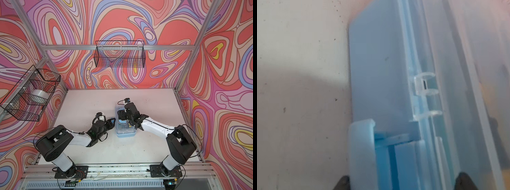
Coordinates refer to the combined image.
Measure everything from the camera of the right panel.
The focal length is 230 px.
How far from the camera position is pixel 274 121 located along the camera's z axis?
0.143m

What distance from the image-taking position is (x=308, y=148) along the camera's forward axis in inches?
6.00

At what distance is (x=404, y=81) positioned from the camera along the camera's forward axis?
12.5 centimetres

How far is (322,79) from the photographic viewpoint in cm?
16.9

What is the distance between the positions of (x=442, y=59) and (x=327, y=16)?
10.9cm

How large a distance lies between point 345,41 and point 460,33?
104mm

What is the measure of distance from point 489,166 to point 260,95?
127 mm

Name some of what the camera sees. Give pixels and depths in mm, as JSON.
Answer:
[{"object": "blue side latch", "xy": [360, 177], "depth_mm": 92}]

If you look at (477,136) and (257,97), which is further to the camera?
(257,97)

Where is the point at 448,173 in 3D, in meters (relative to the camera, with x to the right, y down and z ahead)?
(0.031, 0.033, 0.111)

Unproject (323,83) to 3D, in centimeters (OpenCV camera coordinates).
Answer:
(-4.2, -0.9, 16.9)

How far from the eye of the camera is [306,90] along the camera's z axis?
0.160m

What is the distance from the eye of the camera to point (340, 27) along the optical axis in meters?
0.191

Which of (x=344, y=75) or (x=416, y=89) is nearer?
(x=416, y=89)

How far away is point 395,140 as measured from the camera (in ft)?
0.406

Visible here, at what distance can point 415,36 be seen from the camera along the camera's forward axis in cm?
13.0

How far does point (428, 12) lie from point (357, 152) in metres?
0.083

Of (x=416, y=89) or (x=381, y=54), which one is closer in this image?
(x=416, y=89)
